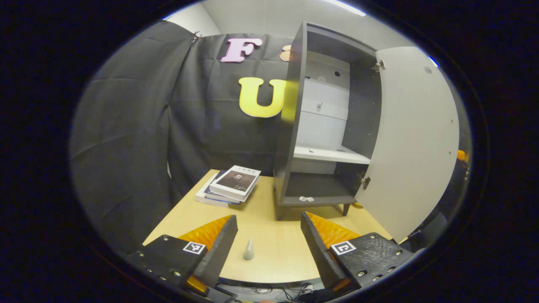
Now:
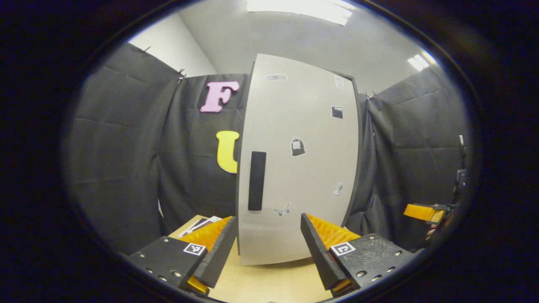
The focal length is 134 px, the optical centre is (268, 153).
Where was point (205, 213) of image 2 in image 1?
[222, 166]
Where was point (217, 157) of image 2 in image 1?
[240, 102]
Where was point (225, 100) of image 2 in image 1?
[247, 52]
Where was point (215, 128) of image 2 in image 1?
[237, 75]
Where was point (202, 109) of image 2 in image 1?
[222, 60]
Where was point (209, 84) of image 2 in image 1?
[229, 40]
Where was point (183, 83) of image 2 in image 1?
[199, 41]
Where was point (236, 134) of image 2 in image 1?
[261, 80]
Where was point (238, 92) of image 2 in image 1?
[260, 47]
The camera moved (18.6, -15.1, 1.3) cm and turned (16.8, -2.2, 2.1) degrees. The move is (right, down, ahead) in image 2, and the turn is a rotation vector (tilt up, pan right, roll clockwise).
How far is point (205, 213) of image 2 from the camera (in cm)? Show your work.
In image 1: (222, 166)
Lens distortion: too large to triangulate
Estimated depth: about 85.5 cm
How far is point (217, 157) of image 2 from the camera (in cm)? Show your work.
In image 1: (240, 102)
Lens distortion: too large to triangulate
Estimated depth: about 87.7 cm
